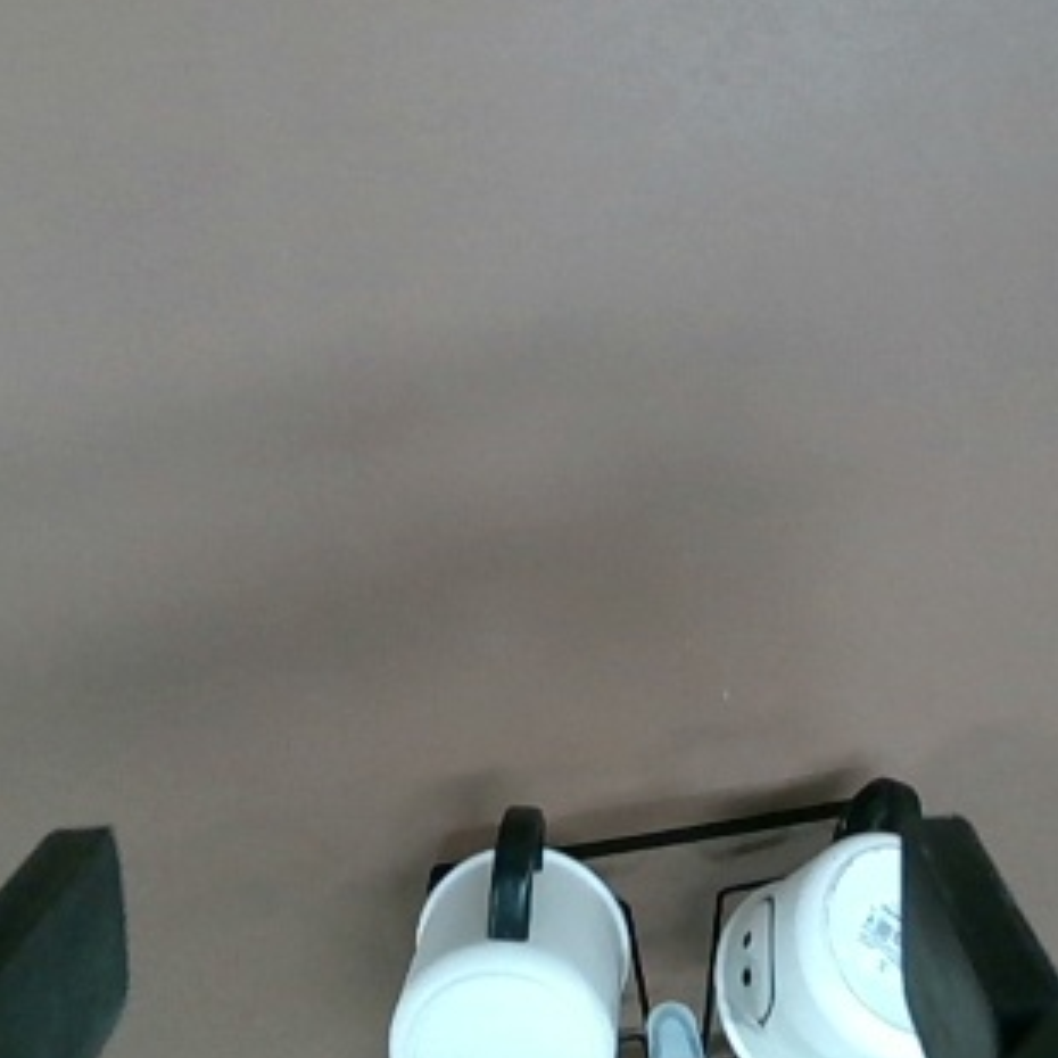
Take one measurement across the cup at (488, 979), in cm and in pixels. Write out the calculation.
Physical span: about 8.2 cm
Edge pixels: (415, 960), (617, 1014)
Apparent span = sqrt((617 - 415)^2 + (1014 - 960)^2) = 209 px
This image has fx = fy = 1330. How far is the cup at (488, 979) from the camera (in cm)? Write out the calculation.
Depth = focal length * physical span / apparent span = 1330 * 8.2 / 209 = 52.2 cm
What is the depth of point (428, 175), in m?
0.597
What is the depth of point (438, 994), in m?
0.504
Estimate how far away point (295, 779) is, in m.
0.642
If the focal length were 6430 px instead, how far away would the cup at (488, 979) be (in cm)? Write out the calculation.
Depth = focal length * physical span / apparent span = 6430 * 8.2 / 209 = 252.3 cm
